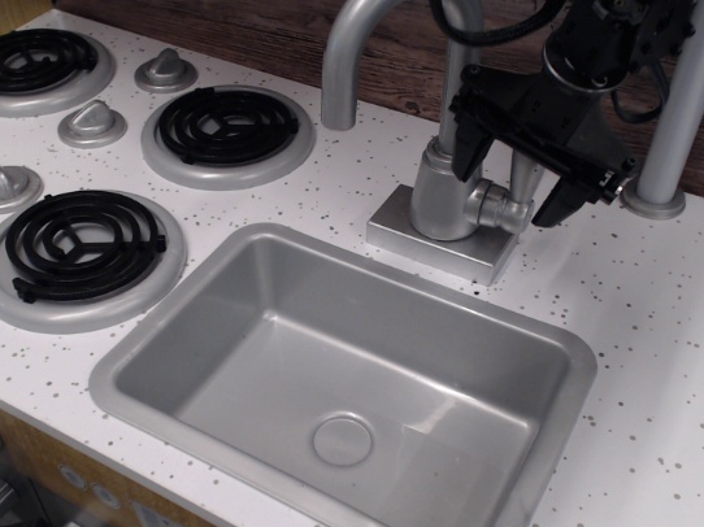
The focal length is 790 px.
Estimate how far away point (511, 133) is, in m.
0.419
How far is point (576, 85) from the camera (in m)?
0.354
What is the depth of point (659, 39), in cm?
33.3
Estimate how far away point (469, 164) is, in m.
0.444
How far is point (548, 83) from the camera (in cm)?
37.3
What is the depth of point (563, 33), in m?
0.355
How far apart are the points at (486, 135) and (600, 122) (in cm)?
5.8
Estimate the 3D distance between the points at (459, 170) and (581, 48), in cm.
11.5
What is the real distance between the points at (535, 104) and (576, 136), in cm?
3.0
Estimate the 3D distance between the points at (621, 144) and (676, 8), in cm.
9.4
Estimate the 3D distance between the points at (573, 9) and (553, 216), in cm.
12.2
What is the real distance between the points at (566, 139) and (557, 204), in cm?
4.3
